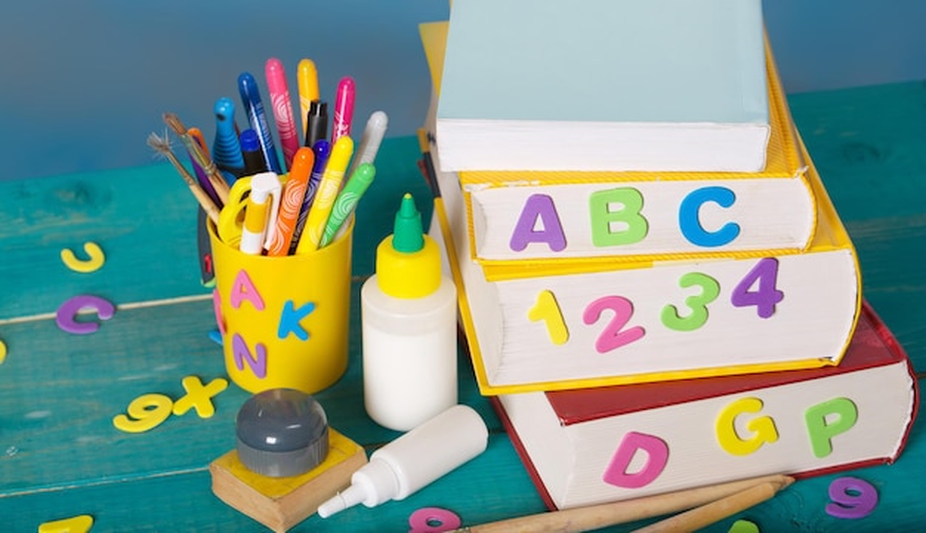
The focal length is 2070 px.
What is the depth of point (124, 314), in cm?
106.4
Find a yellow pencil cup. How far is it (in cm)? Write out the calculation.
Position in the image: (284, 316)
Endpoints: (274, 256), (298, 390)
Size in pixels = √((298 − 274)² + (390 − 256)²) = 136 px
True size ≈ 6.5 cm
Distance from the camera = focal length × true size ÷ size in pixels = 2070 × 6.5 ÷ 136 = 98.9 cm
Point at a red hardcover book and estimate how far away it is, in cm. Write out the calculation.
Position in the image: (718, 425)
Endpoints: (519, 452), (916, 396)
Size in pixels = √((916 − 519)² + (452 − 396)²) = 401 px
True size ≈ 18.2 cm
Distance from the camera = focal length × true size ÷ size in pixels = 2070 × 18.2 ÷ 401 = 94.0 cm
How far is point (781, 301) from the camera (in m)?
0.929
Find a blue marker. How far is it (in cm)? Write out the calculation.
Position in the image: (311, 188)
Endpoints: (290, 253), (326, 139)
Size in pixels = √((326 − 290)² + (253 − 139)²) = 120 px
True size ≈ 5.6 cm
Distance from the camera = focal length × true size ÷ size in pixels = 2070 × 5.6 ÷ 120 = 96.6 cm
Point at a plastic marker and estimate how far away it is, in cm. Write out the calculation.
Position in the image: (326, 194)
Endpoints: (303, 252), (348, 136)
Size in pixels = √((348 − 303)² + (252 − 136)²) = 124 px
True size ≈ 5.7 cm
Distance from the camera = focal length × true size ÷ size in pixels = 2070 × 5.7 ÷ 124 = 95.2 cm
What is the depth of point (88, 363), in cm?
102.7
